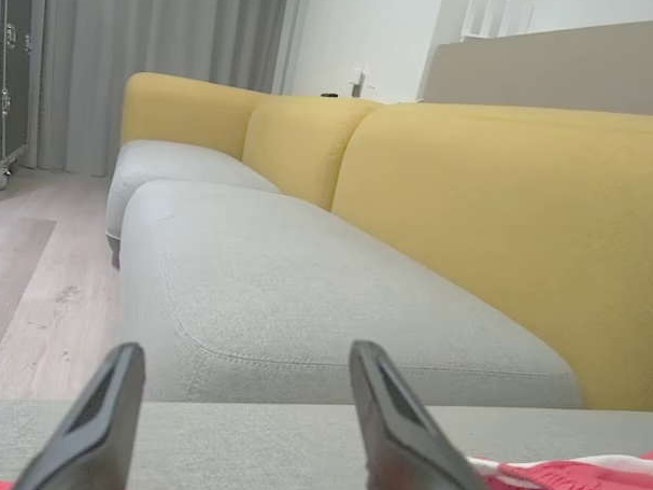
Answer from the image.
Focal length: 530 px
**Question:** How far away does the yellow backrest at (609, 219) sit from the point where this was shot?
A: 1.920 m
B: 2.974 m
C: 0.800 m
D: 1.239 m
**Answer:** C

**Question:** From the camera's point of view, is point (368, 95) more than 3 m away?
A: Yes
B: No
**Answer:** B

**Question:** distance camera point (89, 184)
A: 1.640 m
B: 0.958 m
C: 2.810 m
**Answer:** C

